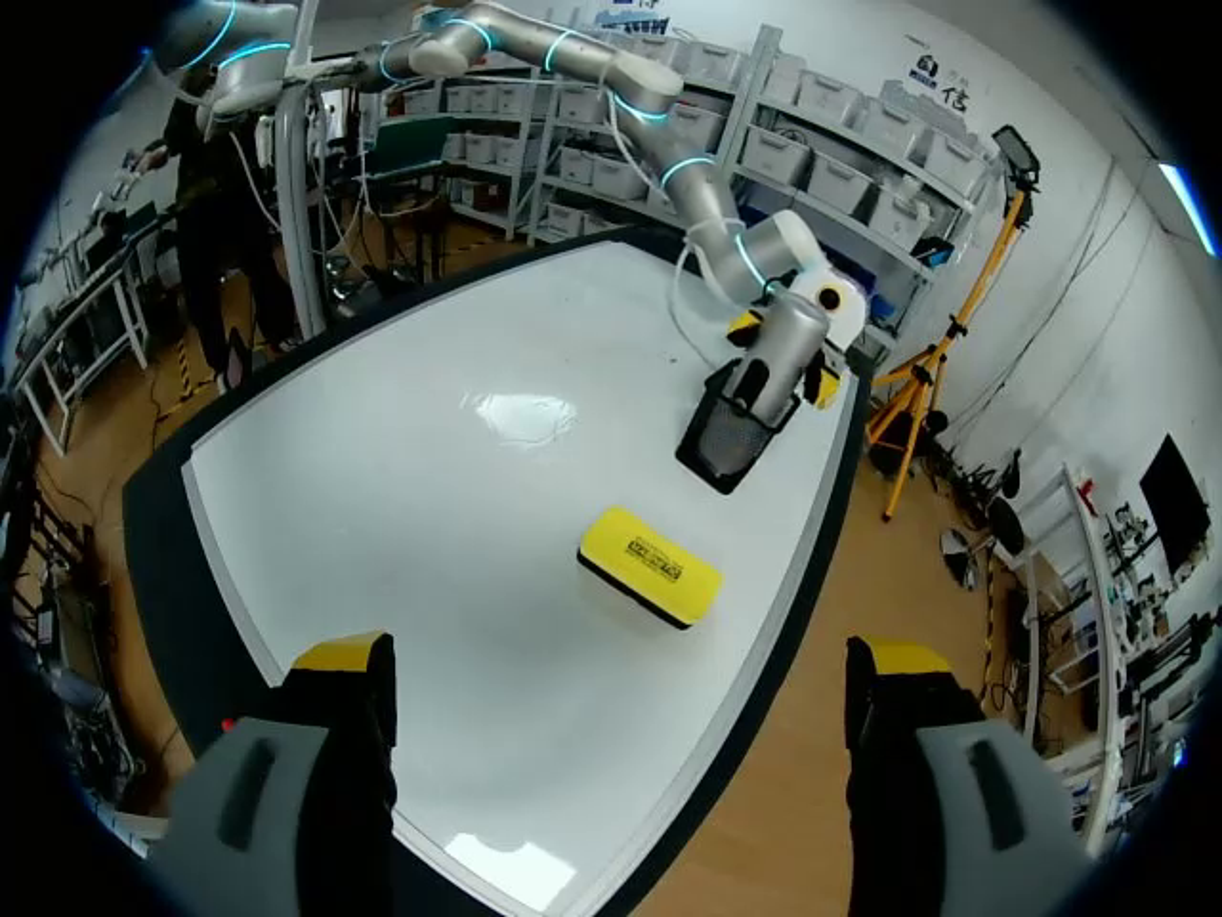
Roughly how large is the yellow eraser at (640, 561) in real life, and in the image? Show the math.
Actual size ≈ 10.8 cm
Edge pixels: (590, 528), (708, 606)
Size in pixels = √((708 − 590)² + (606 − 528)²) = 141 px
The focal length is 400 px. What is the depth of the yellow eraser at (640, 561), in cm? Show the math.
Distance from the camera = focal length × actual size ÷ size in pixels = 400 × 10.8 ÷ 141 = 30.6 cm
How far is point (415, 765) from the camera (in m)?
0.19
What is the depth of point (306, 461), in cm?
30.3
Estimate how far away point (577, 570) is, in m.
0.31
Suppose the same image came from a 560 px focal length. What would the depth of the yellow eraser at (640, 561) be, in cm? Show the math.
Distance from the camera = focal length × actual size ÷ size in pixels = 560 × 10.8 ÷ 141 = 42.9 cm
